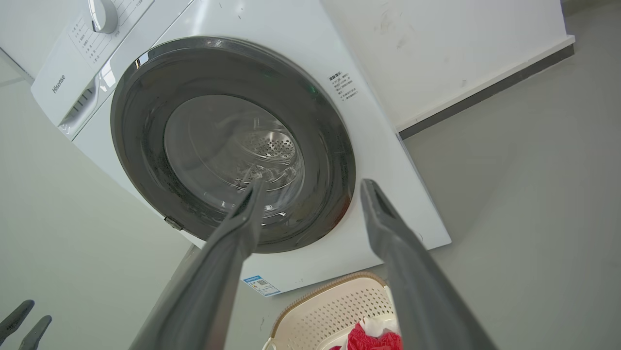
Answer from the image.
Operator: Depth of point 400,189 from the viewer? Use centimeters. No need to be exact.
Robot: Approximately 50cm.
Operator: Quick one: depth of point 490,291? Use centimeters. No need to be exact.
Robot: The depth is 48cm.
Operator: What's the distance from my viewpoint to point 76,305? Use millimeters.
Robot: It's about 977mm away.
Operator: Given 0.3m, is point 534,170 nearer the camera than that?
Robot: Nope
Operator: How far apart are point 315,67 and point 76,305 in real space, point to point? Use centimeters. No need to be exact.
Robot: That's roughly 137cm.
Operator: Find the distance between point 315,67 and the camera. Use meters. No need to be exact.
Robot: 0.38m.
